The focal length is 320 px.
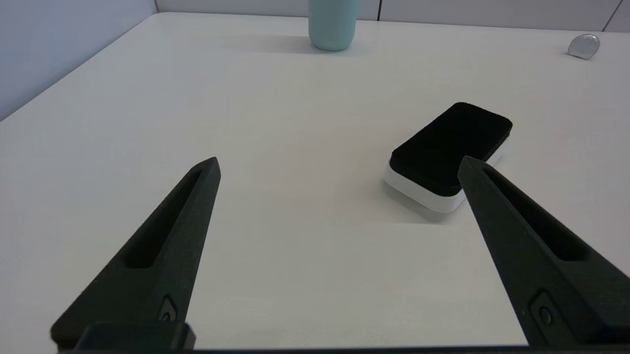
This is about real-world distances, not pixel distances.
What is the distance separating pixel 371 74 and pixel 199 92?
21.8cm

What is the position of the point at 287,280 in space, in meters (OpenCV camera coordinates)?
(-0.020, 0.061, 0.196)

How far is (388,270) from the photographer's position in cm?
20.2

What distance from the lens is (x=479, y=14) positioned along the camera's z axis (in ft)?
1.86

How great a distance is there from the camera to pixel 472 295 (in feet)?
0.62

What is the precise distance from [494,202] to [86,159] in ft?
1.04

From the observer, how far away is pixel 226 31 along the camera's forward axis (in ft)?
1.75

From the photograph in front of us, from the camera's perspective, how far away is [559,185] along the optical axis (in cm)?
26.5

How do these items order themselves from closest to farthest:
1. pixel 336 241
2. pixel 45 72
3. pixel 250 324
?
pixel 250 324, pixel 336 241, pixel 45 72

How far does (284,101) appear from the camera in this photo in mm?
360

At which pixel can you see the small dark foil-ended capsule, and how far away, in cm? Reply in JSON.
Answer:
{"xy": [584, 46], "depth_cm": 46.1}

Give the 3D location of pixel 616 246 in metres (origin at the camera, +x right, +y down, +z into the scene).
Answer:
(0.207, 0.045, 0.219)

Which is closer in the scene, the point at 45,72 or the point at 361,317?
the point at 361,317

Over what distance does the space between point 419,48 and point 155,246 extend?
50.7 centimetres

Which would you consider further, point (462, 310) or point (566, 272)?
point (462, 310)

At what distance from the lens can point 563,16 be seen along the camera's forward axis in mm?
559

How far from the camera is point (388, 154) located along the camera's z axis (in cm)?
29.1

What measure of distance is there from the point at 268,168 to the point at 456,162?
152 mm
